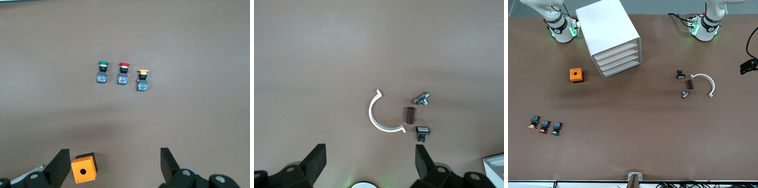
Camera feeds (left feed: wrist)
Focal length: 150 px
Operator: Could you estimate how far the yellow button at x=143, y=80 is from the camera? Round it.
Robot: 57 cm
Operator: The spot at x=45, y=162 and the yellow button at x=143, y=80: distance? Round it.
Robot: 51 cm
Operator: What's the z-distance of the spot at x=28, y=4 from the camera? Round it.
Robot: 58 cm
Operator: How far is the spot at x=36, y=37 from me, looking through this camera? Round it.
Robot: 59 cm
